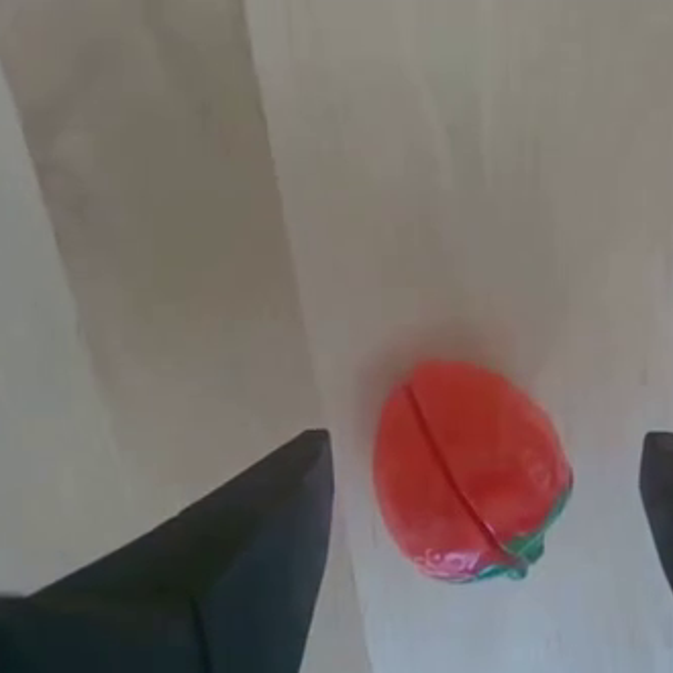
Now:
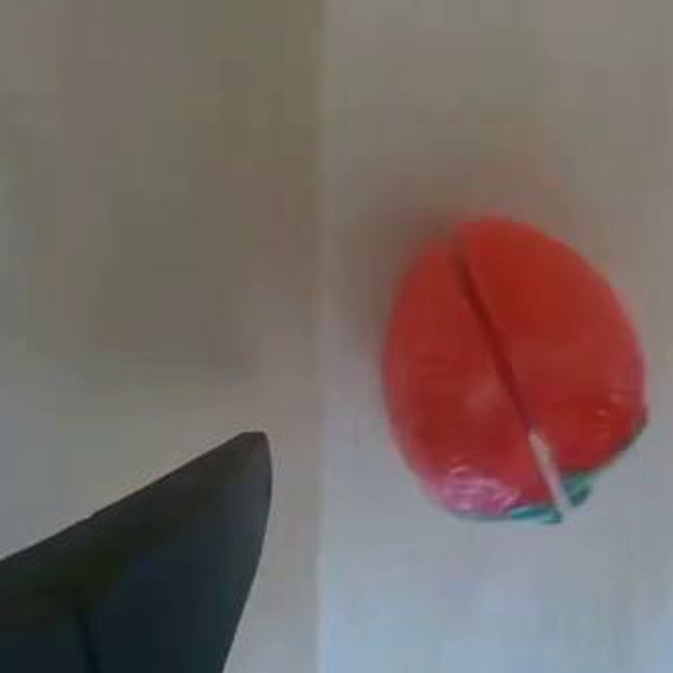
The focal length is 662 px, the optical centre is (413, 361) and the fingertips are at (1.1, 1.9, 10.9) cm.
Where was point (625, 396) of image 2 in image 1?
[547, 474]
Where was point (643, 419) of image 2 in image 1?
[567, 486]
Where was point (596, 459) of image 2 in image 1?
[536, 524]
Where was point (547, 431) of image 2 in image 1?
[489, 510]
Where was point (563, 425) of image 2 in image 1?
[501, 504]
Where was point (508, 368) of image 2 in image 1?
[454, 469]
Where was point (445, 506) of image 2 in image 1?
[434, 577]
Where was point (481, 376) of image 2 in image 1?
[435, 479]
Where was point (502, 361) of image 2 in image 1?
[443, 465]
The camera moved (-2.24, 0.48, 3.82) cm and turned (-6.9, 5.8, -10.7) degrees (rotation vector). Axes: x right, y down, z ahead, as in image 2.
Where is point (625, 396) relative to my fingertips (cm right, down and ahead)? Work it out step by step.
Match in image 1: (547, 474)
Lens distortion: small
Corrected for the turn = (547, 474) rotated by (6.9, -5.8, 10.7) degrees = (462, 409)
Shift in x = 462 - 625 = -163 px
Pixels from centre = 462 - 413 = 49 px
Depth = (focal length · move right - pixels from centre · move ahead) / shift = (662 · (-2.24) - 49 · 3.82) / (-163) = (-1482.88 - 187.18) / (-163) = -1670.06 / (-163) = 10.2 cm
Right of the camera = (x - centre x) · depth / focal length = (625 - 413) · 10.2 / 662 = 3.3 cm
Down from the camera = (y - centre y) · depth / focal length = (396 - 361) · 10.2 / 662 = 0.5 cm
Offset = (right, down, depth) - fingertips = (3.3, 0.5, 10.2) - (1.1, 1.9, 10.9) = (2.2, -1.4, -0.7) cm
Between the fingers? maybe
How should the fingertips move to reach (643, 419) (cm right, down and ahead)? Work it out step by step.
Match in image 1: (567, 486)
Lens distortion: small
Corrected for the turn = (567, 486) rotated by (6.9, -5.8, 10.7) degrees = (478, 423)
Shift in x = 478 - 643 = -165 px
Pixels from centre = 478 - 413 = 65 px
Depth = (focal length · move right - pixels from centre · move ahead) / shift = (662 · (-2.24) - 65 · 3.82) / (-165) = (-1482.88 - 248.3) / (-165) = -1731.18 / (-165) = 10.5 cm
Right of the camera = (x - centre x) · depth / focal length = (643 - 413) · 10.5 / 662 = 3.6 cm
Down from the camera = (y - centre y) · depth / focal length = (419 - 361) · 10.5 / 662 = 0.9 cm
Offset = (right, down, depth) - fingertips = (3.6, 0.9, 10.5) - (1.1, 1.9, 10.9) = (2.5, -1.0, -0.4) cm
Between the fingers? maybe
